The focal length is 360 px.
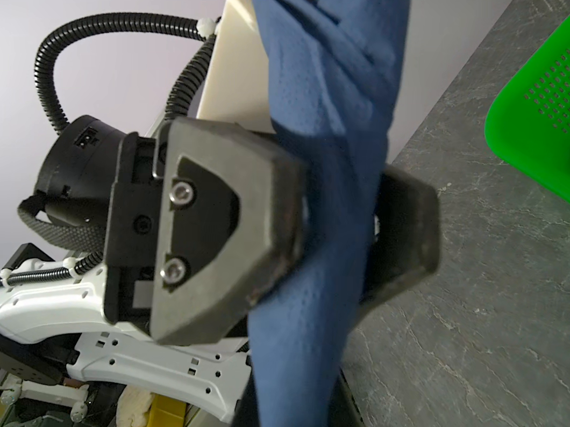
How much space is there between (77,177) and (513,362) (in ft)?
1.325

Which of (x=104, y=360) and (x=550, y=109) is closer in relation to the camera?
(x=104, y=360)

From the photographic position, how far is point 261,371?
0.229ft

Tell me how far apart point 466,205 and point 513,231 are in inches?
3.14

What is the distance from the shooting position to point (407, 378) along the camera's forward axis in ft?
1.488

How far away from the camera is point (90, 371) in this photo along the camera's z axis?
35.4 cm

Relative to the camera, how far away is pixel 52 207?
0.190m

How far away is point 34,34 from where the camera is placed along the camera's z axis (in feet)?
1.784

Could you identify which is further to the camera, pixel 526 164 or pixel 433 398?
pixel 433 398

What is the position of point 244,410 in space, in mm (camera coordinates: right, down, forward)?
(-8, 38, 80)

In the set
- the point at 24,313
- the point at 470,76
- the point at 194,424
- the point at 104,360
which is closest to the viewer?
the point at 24,313

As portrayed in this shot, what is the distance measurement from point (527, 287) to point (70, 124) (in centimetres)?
43.2

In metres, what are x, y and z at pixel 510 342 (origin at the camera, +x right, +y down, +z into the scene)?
(0.228, 0.120, 0.375)

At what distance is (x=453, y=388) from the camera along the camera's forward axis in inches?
15.89

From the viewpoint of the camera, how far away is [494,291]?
0.411 m

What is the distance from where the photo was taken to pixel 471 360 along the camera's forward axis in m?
0.400

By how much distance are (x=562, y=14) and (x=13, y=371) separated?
0.802 metres
